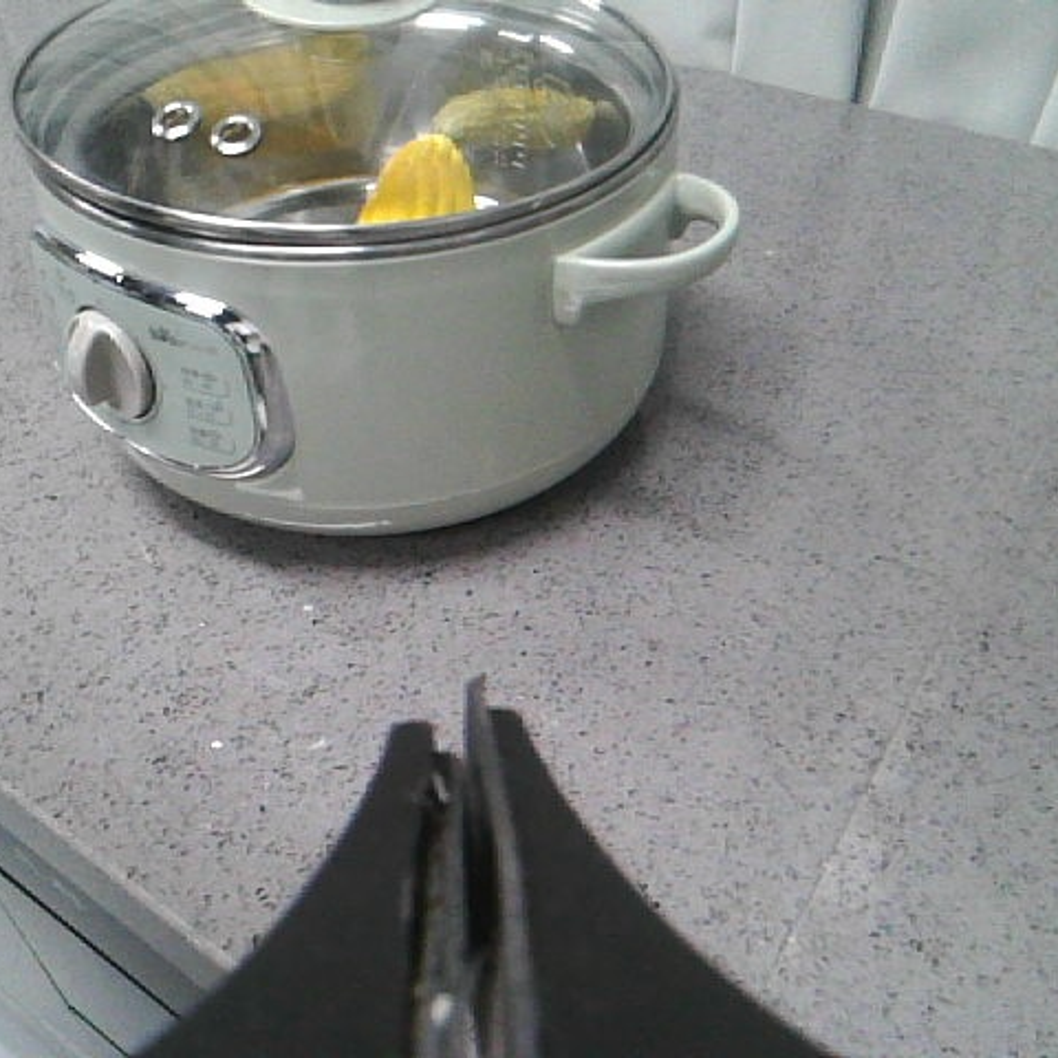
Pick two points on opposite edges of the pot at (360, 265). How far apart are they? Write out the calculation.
True size: about 22.9 cm
Opposite edges: (36, 266), (717, 266)
Size in the image = 717 - 36 = 681 px
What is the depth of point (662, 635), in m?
0.384
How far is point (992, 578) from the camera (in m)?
0.399
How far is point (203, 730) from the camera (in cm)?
36.0
